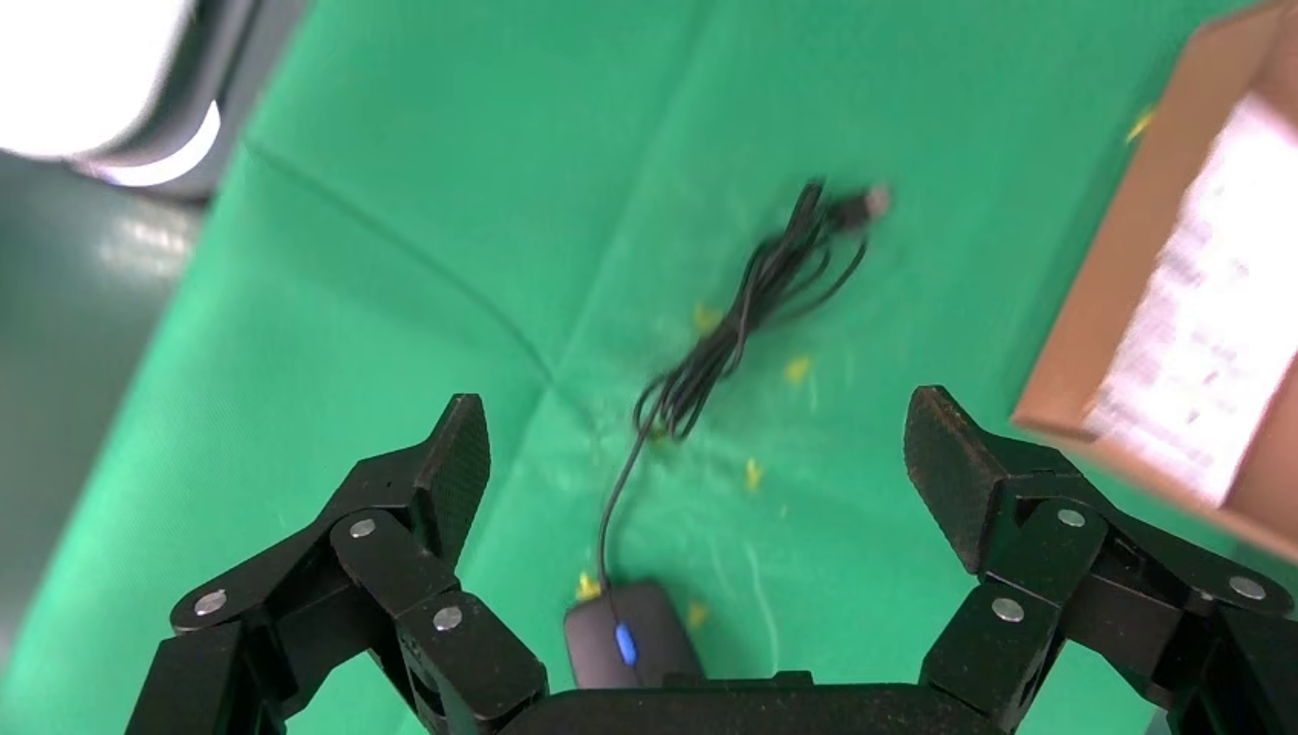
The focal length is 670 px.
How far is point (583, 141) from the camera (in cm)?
29.0
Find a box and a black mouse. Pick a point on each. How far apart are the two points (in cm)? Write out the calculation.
Box: at (1161, 394), depth ≈ 37.6 cm
Black mouse: at (623, 631), depth ≈ 31.5 cm
Difference in the image plane ≈ 32.2 cm
Depth difference = 37.6 - 31.5 = 6.1 cm
Total distance = √(difference in the image plane² + depth difference²) = √(32.2² + 6.1²) = 32.8 cm
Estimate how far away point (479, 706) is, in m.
0.070
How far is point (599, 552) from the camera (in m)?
0.318
